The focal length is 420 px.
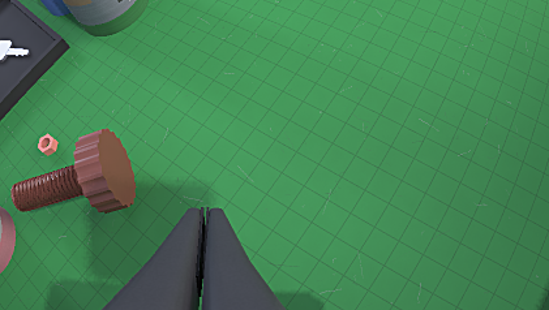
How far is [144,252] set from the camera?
0.757 feet

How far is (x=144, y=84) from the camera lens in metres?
0.281

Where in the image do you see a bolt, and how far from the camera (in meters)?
(94,173), 0.205 meters

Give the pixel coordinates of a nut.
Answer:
(46, 142)

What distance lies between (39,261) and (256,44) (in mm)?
208

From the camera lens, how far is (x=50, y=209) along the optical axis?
251 millimetres

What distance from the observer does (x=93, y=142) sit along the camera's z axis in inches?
8.36

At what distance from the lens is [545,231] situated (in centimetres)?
19.9

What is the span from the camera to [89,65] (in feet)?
0.977

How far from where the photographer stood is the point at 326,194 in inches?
9.04

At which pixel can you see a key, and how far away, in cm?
(5, 51), 31.7 cm

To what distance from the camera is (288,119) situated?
252 mm

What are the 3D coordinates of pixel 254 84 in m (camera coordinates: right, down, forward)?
(-0.013, -0.046, 0.266)

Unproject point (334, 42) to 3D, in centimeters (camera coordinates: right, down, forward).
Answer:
(4.1, -7.5, 27.0)
